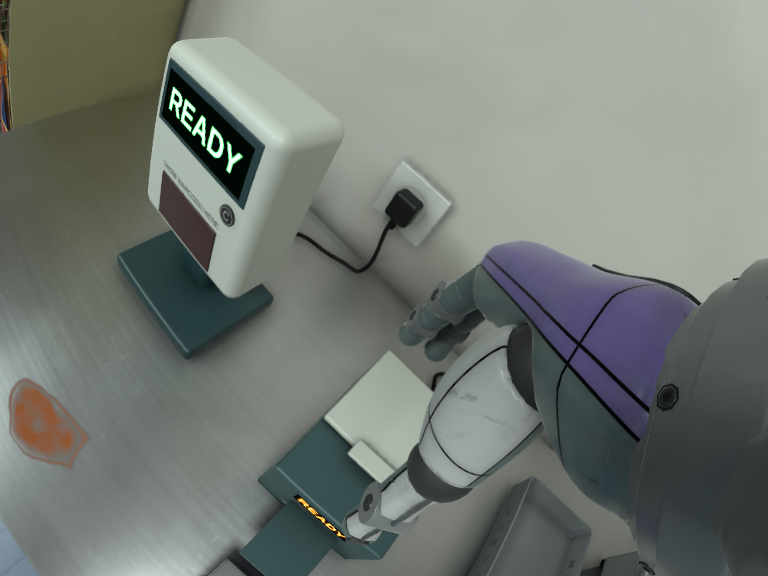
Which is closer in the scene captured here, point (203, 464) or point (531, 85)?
point (203, 464)

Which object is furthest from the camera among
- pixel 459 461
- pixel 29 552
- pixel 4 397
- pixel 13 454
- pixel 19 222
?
pixel 19 222

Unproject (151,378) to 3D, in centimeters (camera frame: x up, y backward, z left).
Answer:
(-9.0, -33.5, 23.2)

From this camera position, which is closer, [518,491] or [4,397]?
[4,397]

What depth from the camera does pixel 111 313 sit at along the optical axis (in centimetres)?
34.7

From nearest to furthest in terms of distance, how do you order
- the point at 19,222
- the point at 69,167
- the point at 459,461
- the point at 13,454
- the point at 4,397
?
the point at 459,461 < the point at 13,454 < the point at 4,397 < the point at 19,222 < the point at 69,167

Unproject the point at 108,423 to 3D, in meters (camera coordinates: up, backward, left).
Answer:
(-0.127, -0.286, 0.258)

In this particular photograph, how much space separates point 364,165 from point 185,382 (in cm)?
34.9

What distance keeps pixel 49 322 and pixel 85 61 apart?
499 mm

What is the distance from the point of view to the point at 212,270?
32.2 centimetres

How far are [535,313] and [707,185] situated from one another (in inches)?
14.49

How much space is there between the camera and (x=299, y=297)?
0.486 metres

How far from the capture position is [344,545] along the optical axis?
290 mm

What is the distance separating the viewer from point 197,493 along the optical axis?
0.295 m

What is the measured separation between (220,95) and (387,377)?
0.286 metres

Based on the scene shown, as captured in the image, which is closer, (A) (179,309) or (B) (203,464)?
(B) (203,464)

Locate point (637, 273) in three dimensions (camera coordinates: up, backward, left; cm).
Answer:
(1.6, -36.9, -28.0)

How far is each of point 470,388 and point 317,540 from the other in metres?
0.285

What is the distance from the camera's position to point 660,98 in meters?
0.279

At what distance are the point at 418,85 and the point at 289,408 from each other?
39.2cm

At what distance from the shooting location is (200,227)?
301 millimetres

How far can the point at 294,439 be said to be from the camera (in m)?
0.375

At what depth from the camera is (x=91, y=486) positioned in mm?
245
